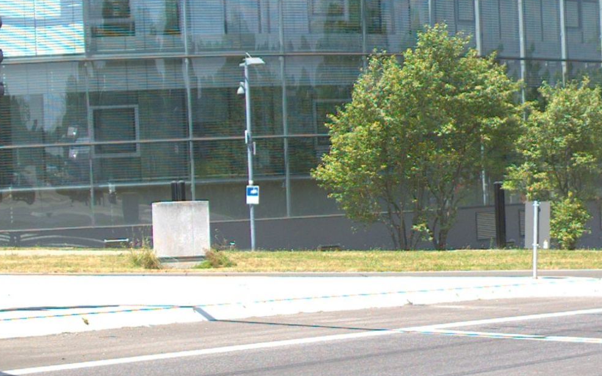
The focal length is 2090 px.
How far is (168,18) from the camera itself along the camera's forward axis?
55.3 m

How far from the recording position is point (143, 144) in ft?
182

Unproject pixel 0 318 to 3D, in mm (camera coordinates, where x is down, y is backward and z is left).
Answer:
(1364, -22035, 3140)

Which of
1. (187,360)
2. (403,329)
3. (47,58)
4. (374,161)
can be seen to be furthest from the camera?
(47,58)

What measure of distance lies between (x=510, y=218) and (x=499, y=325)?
3818 cm

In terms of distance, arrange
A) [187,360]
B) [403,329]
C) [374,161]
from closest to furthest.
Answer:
[187,360] → [403,329] → [374,161]

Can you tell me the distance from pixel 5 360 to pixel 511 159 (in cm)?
3429

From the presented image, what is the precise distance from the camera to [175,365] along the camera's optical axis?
18.8 meters

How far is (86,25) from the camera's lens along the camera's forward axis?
2166 inches

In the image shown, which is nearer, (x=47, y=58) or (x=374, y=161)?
(x=374, y=161)

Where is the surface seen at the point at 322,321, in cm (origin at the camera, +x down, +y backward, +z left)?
(155, -2450, -26)

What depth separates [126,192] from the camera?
5468 centimetres

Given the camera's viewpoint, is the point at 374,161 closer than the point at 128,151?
Yes

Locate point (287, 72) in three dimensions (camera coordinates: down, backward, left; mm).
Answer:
(-3090, -56432, 370)

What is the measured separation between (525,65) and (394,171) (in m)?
4.48

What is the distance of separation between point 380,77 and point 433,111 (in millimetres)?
1539

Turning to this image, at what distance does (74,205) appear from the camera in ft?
182

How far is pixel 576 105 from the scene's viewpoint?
55.3 m

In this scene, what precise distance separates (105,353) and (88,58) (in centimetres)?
3517

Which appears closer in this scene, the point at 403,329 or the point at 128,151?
the point at 403,329

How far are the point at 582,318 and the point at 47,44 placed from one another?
103ft

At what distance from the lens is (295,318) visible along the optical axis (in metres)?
24.8

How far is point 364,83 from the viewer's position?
57.9 meters
